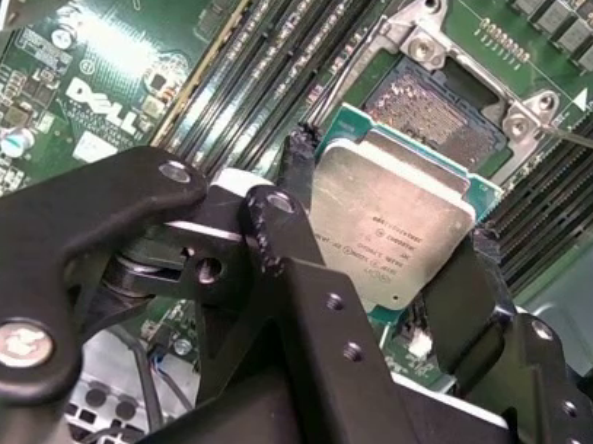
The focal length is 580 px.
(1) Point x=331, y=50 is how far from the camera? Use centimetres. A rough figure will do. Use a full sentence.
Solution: The camera sees point x=331, y=50 at a depth of 20 cm.
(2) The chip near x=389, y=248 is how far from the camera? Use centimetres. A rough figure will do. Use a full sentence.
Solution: The camera sees the chip near x=389, y=248 at a depth of 16 cm.
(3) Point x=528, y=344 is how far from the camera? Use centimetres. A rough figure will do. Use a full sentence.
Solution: The camera sees point x=528, y=344 at a depth of 11 cm.
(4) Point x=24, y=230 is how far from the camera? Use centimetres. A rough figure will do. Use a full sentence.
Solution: The camera sees point x=24, y=230 at a depth of 8 cm.
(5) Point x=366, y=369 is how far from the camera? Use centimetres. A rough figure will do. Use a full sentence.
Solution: The camera sees point x=366, y=369 at a depth of 8 cm.
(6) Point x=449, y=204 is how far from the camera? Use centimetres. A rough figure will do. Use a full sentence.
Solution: The camera sees point x=449, y=204 at a depth of 15 cm.
